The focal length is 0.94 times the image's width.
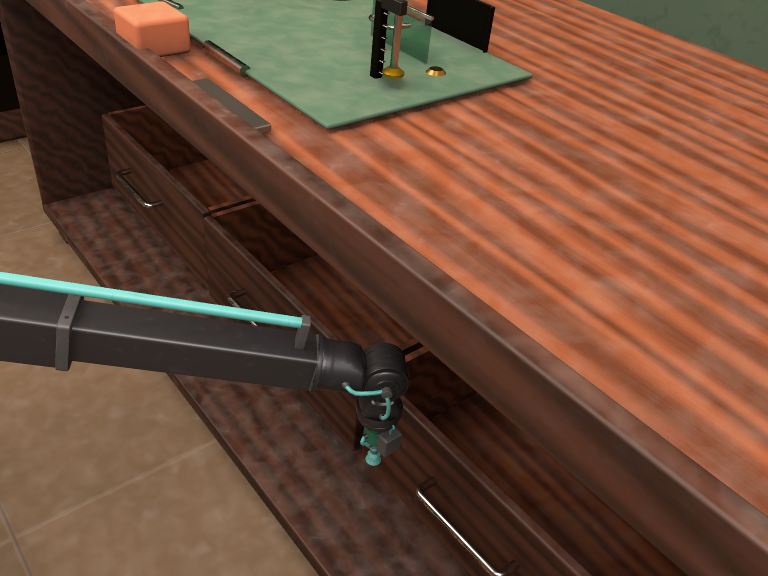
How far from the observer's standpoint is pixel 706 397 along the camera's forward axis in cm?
64.7

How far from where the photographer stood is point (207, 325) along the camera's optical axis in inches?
38.46

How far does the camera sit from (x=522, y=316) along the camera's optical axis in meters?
0.71

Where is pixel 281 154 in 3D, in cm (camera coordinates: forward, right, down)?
(89.5, -12.6, -16.4)

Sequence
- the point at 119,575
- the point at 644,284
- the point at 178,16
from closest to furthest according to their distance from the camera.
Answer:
the point at 644,284
the point at 178,16
the point at 119,575

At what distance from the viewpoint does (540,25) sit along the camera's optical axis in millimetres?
1467

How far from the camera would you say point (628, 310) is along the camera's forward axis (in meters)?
0.74

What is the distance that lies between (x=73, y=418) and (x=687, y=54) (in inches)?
61.61

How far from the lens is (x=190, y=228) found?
6.114ft

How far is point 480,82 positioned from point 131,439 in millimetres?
1146

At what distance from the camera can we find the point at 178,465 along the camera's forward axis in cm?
165.6

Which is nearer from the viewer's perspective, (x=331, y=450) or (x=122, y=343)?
(x=122, y=343)

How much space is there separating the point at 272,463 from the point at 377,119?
81.5cm

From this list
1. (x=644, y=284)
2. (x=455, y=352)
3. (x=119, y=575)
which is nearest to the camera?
(x=455, y=352)

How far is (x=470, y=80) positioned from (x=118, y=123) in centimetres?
137.8

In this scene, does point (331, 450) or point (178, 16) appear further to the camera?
point (331, 450)

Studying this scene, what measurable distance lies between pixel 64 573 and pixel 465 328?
114.8 cm

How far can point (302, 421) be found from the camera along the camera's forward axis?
163.5cm

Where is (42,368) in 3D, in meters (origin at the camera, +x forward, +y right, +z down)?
(1.857, -0.871, 0.205)

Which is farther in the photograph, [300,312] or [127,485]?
[127,485]

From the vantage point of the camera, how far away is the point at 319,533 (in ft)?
4.63

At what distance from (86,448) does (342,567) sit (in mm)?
698

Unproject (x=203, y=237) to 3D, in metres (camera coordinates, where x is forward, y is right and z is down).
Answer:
(1.813, -0.449, -0.126)
